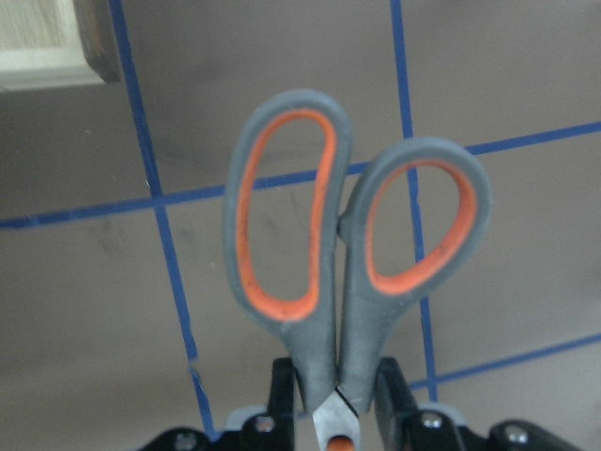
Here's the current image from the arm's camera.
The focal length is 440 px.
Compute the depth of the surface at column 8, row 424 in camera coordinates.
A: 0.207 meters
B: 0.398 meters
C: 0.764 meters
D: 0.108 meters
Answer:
B
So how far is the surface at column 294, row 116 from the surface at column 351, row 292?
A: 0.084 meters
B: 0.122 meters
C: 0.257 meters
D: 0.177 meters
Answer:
B
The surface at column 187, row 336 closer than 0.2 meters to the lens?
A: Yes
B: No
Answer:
B
